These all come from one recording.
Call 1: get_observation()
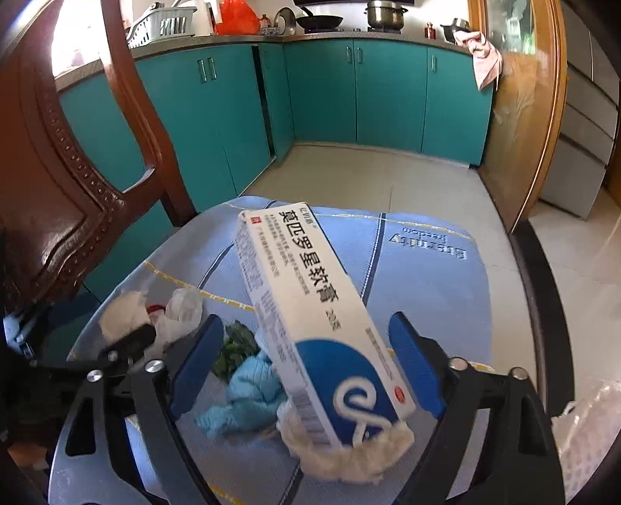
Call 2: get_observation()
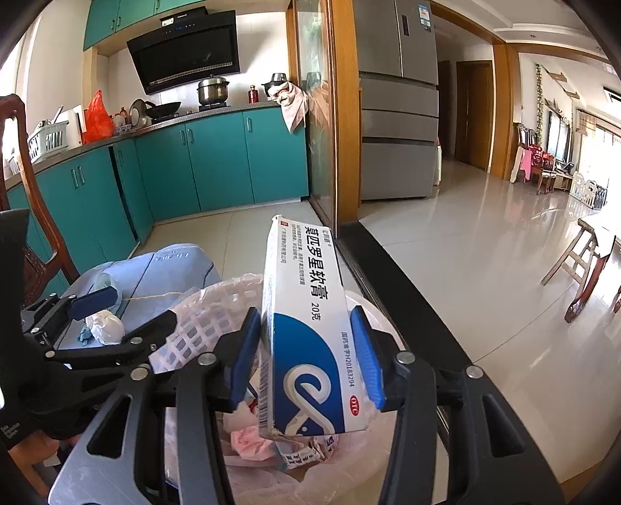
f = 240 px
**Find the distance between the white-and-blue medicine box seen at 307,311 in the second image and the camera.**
Estimated at 12.1 centimetres.

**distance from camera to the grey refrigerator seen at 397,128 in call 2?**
The camera is 150.1 centimetres from the grey refrigerator seen at 397,128 in call 2.

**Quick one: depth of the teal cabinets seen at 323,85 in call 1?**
About 119.4 centimetres.

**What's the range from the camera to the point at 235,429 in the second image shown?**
26.8 centimetres or so.

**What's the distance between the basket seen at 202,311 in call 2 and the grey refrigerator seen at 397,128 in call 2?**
They're about 174.6 centimetres apart.

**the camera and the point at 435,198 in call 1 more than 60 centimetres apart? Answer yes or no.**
Yes.

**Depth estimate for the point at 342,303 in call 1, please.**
The point at 342,303 in call 1 sits about 11.2 centimetres away.

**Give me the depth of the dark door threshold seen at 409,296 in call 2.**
The camera is 91.4 centimetres from the dark door threshold seen at 409,296 in call 2.

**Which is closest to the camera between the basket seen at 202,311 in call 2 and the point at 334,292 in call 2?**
The point at 334,292 in call 2 is closer.

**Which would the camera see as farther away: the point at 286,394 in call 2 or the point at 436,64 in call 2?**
That would be the point at 436,64 in call 2.

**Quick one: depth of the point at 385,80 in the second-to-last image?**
Depth: 106.1 centimetres.

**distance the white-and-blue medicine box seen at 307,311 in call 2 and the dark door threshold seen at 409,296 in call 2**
90.2 centimetres or so.

